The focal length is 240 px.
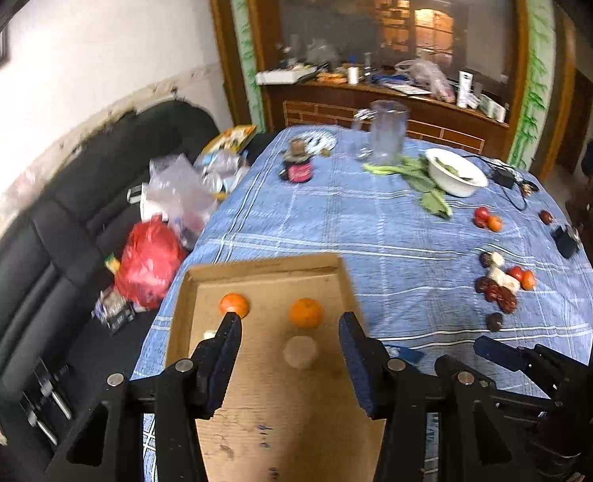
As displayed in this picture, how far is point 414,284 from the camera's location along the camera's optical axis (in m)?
0.303

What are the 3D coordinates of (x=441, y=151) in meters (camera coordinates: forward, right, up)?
(0.468, 0.337, 0.213)

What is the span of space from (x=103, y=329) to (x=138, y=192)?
545 mm

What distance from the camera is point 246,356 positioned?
24.6 centimetres

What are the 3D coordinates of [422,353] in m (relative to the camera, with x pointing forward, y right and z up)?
(0.236, 0.150, -0.129)

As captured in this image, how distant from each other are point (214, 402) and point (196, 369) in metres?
0.014

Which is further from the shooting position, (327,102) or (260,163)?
(327,102)

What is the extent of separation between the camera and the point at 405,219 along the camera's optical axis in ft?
1.250

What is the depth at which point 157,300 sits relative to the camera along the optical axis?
0.632 m

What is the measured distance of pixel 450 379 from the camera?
0.194 feet

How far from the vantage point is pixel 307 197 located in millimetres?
452

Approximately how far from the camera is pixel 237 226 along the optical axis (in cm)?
39.8

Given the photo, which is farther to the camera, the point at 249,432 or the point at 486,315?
the point at 486,315

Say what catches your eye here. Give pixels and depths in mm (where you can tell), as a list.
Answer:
- wooden sideboard (269, 100): 1157 mm
- blue plaid tablecloth (371, 233): 376 mm
- pink label (298, 167): 464 mm
- clear plastic bag (181, 193)
- clear glass pitcher (387, 132)
- white bowl (456, 173)

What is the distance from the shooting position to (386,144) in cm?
46.7

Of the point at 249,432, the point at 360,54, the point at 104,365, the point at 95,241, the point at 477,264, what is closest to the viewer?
the point at 249,432

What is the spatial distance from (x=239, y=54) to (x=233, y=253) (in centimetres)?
138.4

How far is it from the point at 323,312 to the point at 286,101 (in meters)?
1.160
